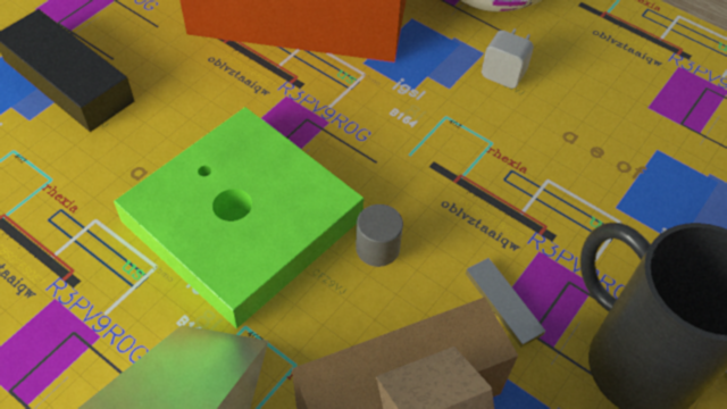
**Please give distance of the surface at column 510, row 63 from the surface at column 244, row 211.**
Around 24.2 centimetres

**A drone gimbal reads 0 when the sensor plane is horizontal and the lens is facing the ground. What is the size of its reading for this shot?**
Around 35°

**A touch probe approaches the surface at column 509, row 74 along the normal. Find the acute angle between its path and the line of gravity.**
Around 90°

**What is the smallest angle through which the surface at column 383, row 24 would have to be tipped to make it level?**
Around 90°

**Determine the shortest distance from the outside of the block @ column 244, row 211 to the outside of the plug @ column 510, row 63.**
Around 17.2 centimetres

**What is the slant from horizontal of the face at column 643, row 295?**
Around 90°

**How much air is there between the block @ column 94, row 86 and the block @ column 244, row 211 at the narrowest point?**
Around 8.3 centimetres

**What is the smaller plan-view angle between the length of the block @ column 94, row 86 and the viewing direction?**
Around 51°

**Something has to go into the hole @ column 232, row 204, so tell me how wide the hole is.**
Around 2.7 centimetres

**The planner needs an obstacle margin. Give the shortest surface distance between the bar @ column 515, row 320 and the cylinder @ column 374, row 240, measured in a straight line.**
Around 4.8 centimetres

